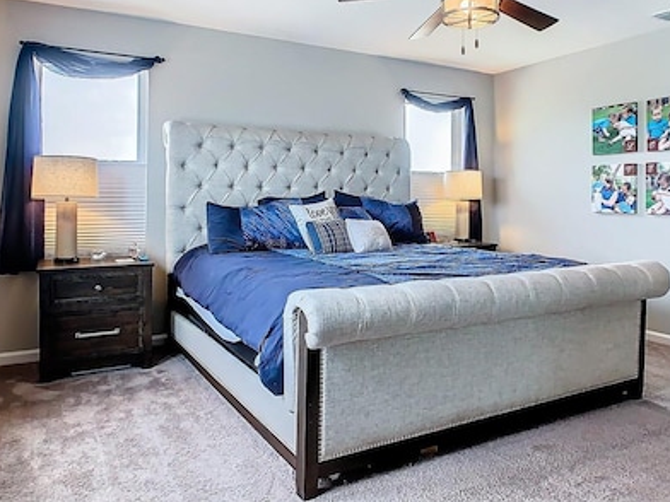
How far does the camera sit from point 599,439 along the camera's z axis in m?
2.76

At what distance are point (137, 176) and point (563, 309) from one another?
123 inches

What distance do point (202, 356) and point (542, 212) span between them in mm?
3472

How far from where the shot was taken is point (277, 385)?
243 centimetres

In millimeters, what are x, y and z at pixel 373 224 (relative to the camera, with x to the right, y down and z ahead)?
(283, -198, 4227)

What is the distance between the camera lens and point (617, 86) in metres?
4.69

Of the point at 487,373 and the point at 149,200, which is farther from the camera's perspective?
the point at 149,200

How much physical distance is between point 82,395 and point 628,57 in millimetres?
4641

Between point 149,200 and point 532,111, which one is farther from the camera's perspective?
point 532,111

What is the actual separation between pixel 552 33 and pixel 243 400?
360 centimetres

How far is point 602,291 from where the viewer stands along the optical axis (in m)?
2.86

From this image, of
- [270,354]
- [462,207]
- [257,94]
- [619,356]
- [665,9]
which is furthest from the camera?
[462,207]

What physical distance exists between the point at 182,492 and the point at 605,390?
2.18 metres

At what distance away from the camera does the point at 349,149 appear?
4.98m

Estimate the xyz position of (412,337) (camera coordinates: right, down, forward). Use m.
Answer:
(0.32, 0.35, 2.43)

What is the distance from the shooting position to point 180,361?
411 cm

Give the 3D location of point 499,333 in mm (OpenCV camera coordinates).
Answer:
(753, 372, 2677)

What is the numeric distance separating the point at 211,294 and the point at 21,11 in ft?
7.84

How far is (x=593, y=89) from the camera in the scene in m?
4.89

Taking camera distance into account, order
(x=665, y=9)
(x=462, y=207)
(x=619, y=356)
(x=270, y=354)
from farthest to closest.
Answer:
(x=462, y=207) → (x=665, y=9) → (x=619, y=356) → (x=270, y=354)

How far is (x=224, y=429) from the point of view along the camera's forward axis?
9.65ft

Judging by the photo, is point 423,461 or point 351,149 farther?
point 351,149

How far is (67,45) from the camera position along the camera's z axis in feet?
13.4
